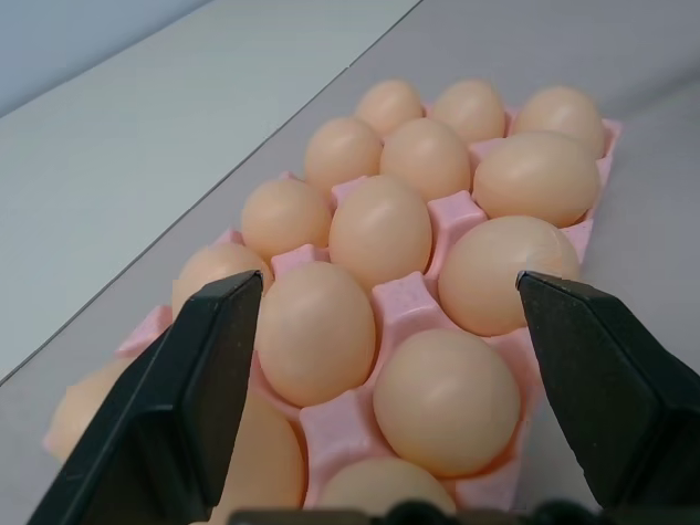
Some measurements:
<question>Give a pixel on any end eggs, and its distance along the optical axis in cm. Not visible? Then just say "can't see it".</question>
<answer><380, 230>, 14 centimetres</answer>
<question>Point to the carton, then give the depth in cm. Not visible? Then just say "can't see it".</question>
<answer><404, 297>, 13 centimetres</answer>
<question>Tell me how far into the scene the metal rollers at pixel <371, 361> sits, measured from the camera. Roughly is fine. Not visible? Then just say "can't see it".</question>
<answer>can't see it</answer>
